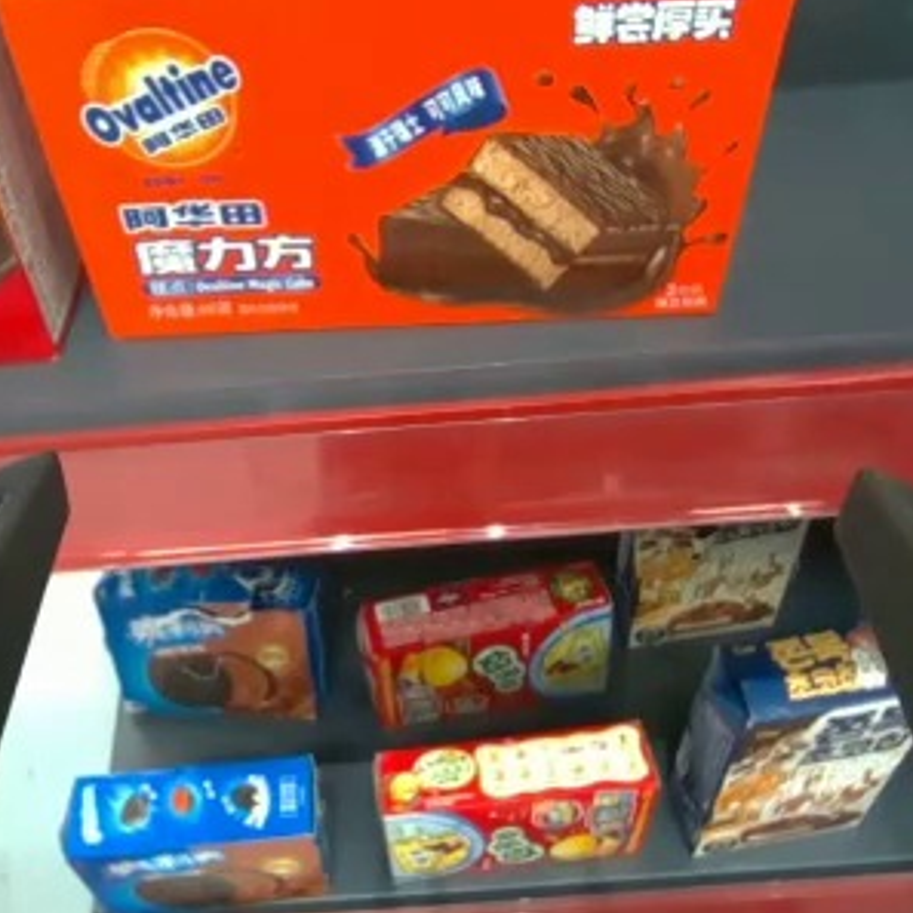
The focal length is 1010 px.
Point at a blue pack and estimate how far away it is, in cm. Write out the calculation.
Position in the image: (192, 837)
Opposite edges: (66, 851), (320, 827)
Size in the image = √((320 − 66)² + (851 − 827)²) = 255 px
Real size ≈ 12.2 cm
Depth = focal length × real size / size in the image = 1010 × 12.2 / 255 = 48.3 cm
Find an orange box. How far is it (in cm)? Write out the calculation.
Position in the image: (410, 155)
Opposite edges: (50, 162), (751, 162)
Size in the image = 751 − 50 = 701 px
Real size ≈ 15.5 cm
Depth = focal length × real size / size in the image = 1010 × 15.5 / 701 = 22.3 cm
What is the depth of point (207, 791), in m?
0.48
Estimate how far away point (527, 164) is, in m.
0.22
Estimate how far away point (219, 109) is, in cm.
21.4
